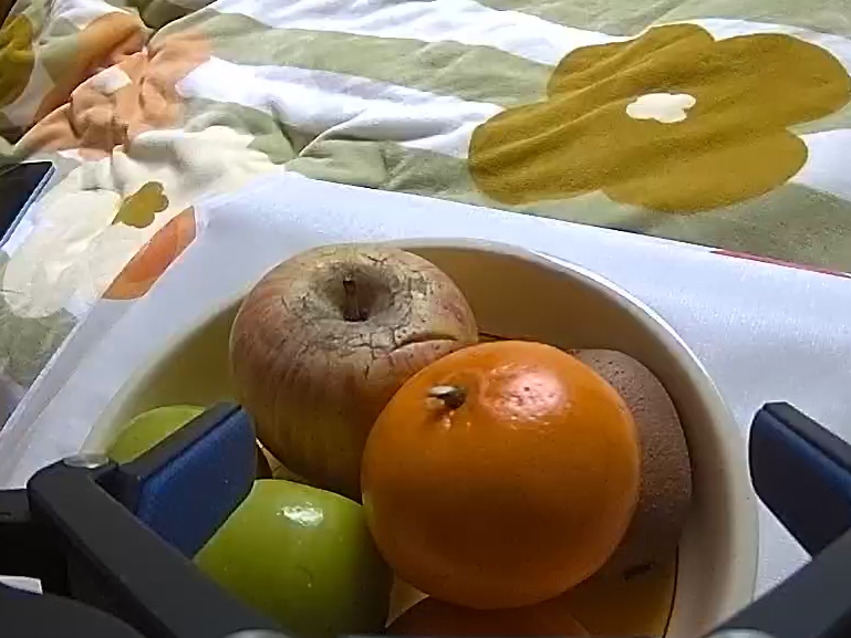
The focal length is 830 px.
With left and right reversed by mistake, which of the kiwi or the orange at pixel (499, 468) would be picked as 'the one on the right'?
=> The orange
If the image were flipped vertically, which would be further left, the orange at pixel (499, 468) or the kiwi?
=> The orange
